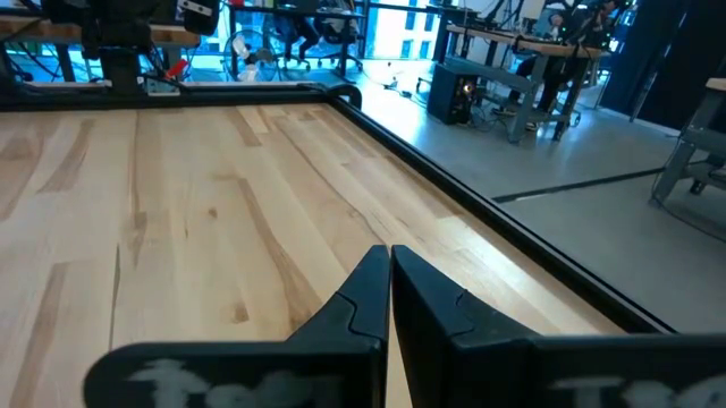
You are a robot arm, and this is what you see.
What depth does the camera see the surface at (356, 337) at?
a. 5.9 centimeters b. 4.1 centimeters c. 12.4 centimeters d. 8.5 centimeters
a
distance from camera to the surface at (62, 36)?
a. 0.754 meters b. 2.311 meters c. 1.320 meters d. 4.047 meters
c
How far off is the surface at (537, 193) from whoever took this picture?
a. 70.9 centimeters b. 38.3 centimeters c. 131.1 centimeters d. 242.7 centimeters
d
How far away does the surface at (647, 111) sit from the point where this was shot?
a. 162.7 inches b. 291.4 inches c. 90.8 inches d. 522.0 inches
a
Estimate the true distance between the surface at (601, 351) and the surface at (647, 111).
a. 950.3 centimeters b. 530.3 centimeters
b
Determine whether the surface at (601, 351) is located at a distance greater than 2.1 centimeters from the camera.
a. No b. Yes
b
